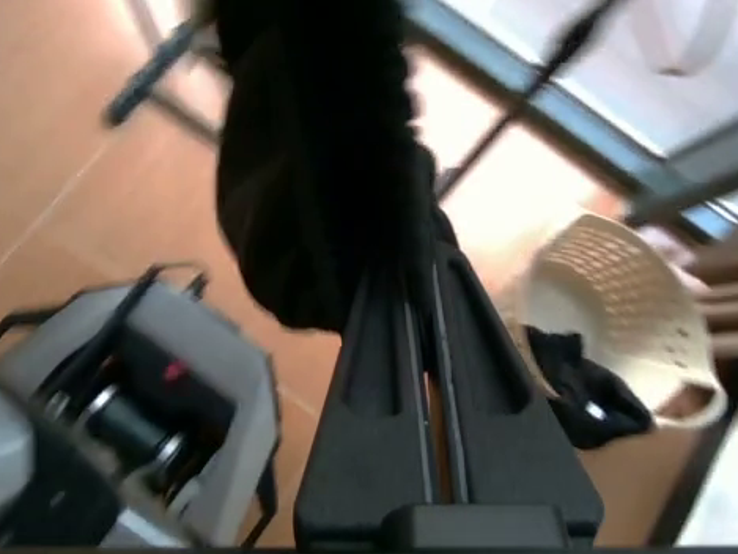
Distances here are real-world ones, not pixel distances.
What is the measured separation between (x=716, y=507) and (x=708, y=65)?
3.432 feet

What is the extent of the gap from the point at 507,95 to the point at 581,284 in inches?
21.59

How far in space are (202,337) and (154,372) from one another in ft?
0.332

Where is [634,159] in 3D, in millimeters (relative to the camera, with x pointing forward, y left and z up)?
(1406, -744, 328)

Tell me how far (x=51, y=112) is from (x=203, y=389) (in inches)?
31.43

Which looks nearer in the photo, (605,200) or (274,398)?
(274,398)

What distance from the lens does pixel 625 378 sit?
1.173 metres

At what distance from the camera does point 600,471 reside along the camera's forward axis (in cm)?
135.2

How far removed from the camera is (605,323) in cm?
129.3

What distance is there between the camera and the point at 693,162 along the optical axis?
123.6 cm

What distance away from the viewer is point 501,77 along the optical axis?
53.77 inches

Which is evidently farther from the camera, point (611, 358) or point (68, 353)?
point (611, 358)

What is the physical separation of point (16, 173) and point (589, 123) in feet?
4.770

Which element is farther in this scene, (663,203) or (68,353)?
(663,203)

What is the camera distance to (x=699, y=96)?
1196 millimetres

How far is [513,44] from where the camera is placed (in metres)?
1.371

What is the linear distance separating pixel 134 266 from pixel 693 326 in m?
1.247

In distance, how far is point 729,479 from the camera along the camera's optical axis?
123.4cm

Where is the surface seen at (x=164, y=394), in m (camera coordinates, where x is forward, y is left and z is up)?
(0.921, 0.368, -0.212)

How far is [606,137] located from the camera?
140.1cm

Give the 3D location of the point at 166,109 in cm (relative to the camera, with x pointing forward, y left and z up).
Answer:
(125.0, 49.6, 41.0)
